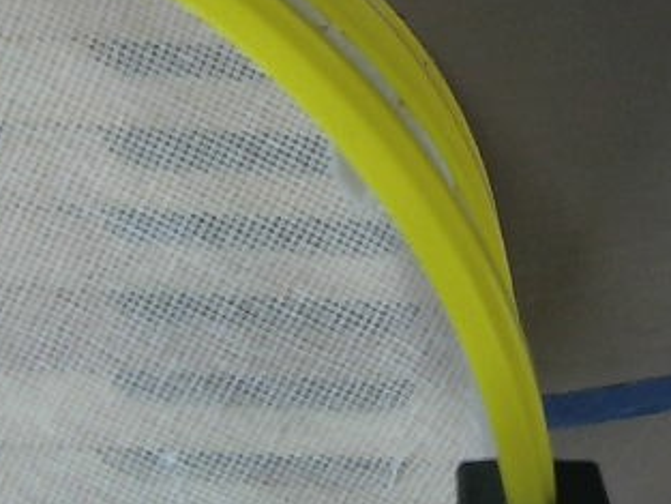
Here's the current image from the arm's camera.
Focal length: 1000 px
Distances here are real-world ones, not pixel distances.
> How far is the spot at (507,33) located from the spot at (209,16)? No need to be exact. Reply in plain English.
A string stretched from the spot at (507,33) to the spot at (209,16) would measure 6 in.
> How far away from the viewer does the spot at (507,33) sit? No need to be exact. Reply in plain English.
The spot at (507,33) lies at roughly 10 in from the camera.
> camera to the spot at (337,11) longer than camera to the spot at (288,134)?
No.
